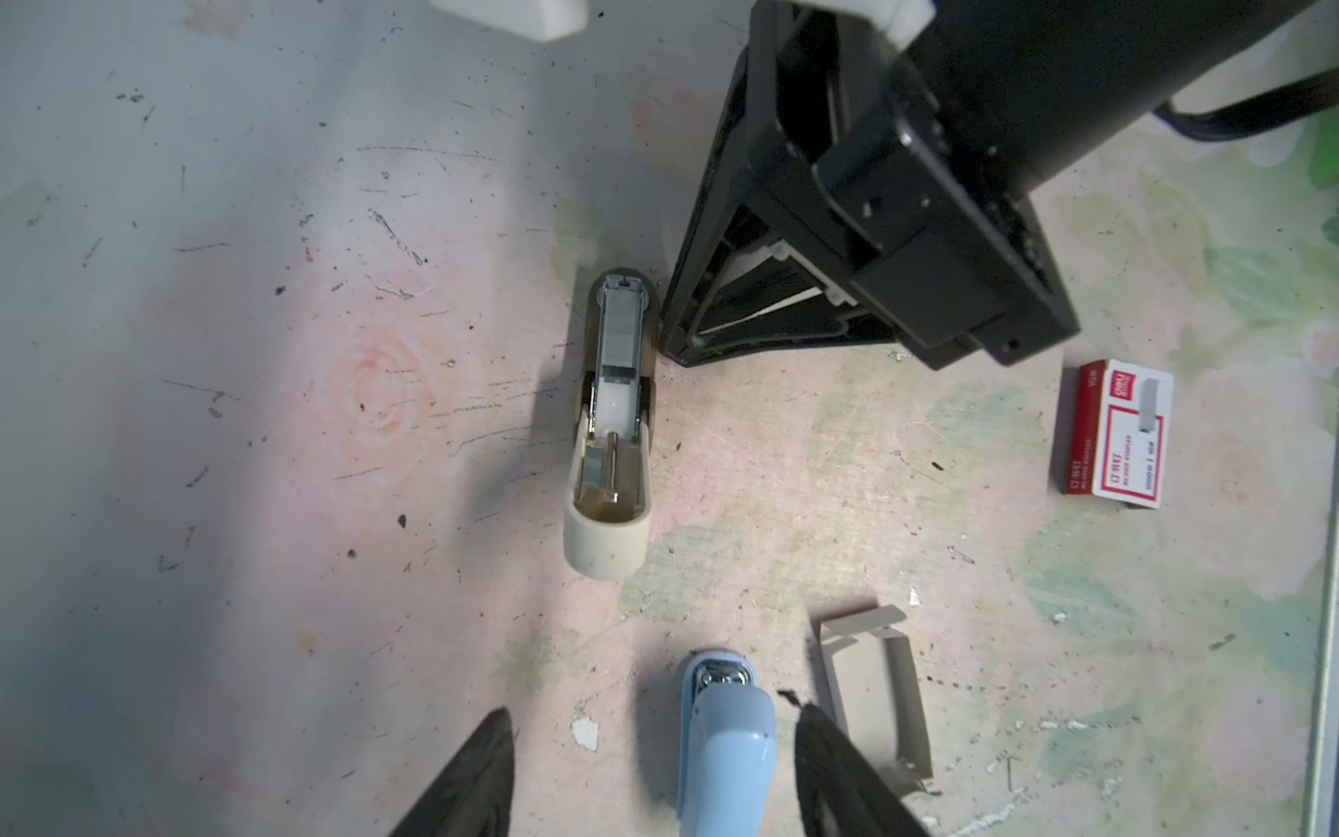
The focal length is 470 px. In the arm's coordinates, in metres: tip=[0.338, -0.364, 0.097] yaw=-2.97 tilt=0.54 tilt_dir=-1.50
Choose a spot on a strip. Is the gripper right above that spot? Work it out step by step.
Strip: pixel (621, 326)
Spot straight below the gripper: (633, 617)
Gap right in the image ≈ -0.006 m
Gap up in the image ≈ 0.096 m
Image right, in the arm's axes = (cos(yaw), sin(yaw)) = (cos(-2.97), sin(-2.97)) = (-0.985, -0.171)
Image up, in the arm's axes = (-sin(yaw), cos(yaw)) = (0.171, -0.985)
Move = gap right × image right + gap up × image up = -0.006 × (-0.985, -0.171) + 0.096 × (0.171, -0.985) = (0.022, -0.094) m
Target = tip + move = (0.338, -0.364) + (0.022, -0.094) = (0.360, -0.458) m
Length of the move = √(0.022² + (-0.094)²) = 0.097 m
Lined up (within 0.02 m)? 0.097 ≥ 0.02, so no
